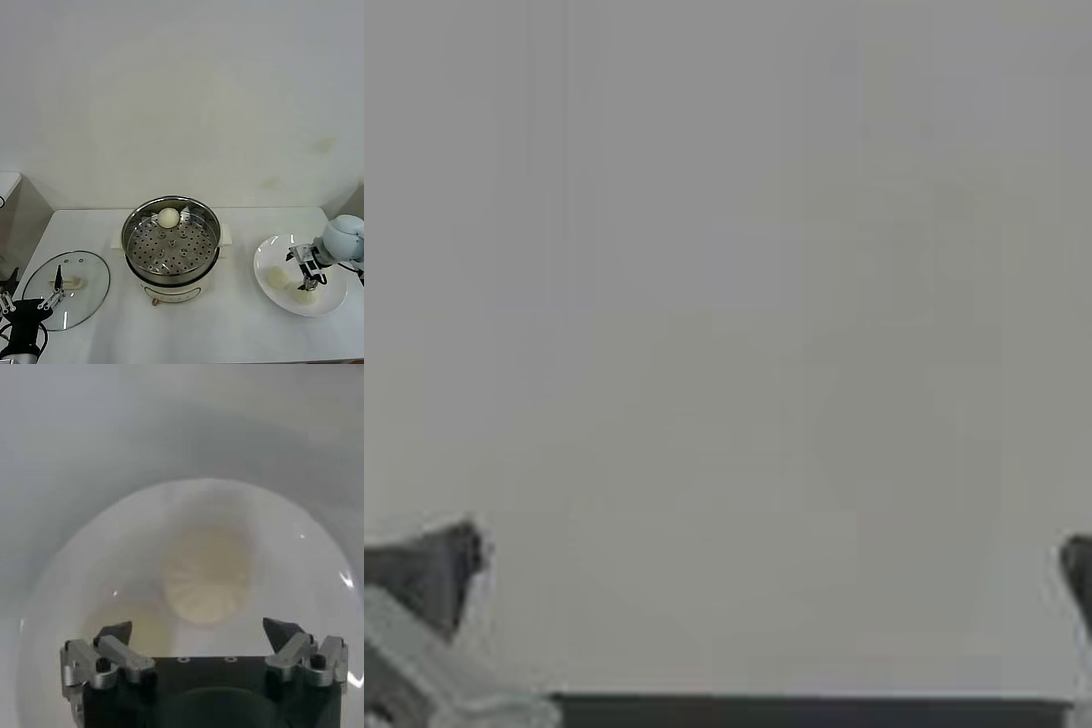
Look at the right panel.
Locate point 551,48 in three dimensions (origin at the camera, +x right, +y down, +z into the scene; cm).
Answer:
(-8.5, -15.2, 70.2)

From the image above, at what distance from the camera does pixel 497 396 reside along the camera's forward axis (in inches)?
28.70

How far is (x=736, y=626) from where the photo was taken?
718 millimetres

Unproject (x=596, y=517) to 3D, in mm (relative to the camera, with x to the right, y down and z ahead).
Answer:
(-64, 72, 726)

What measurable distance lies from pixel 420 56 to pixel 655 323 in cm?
17.5

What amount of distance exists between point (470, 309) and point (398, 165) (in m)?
0.08

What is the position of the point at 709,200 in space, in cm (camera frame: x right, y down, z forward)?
(-0.9, -7.7, 69.4)

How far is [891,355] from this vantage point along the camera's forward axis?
0.69 m

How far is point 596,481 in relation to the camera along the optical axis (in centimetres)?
72.4

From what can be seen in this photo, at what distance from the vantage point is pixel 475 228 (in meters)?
0.72

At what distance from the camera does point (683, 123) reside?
69.2 cm

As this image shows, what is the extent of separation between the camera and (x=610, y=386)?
71.6 centimetres

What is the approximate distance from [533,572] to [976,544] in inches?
8.39

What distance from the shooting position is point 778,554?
70.9 centimetres

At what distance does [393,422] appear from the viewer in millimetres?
743
